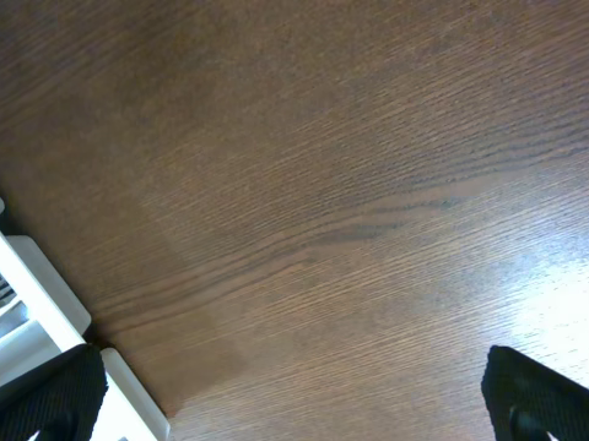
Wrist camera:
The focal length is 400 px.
Is the point at <581, 115> or is the point at <34, 93> the farther one from the camera? the point at <34, 93>
Is the point at <238, 375> or is the point at <431, 208> the farther one from the camera? the point at <238, 375>
Is the point at <215, 404> or is the point at <214, 173> the farther one from the camera? the point at <215, 404>
How far away does the point at <309, 293> sit from the point where this was shot, in centimetres? Say it as you would aloud. twenty-seven centimetres
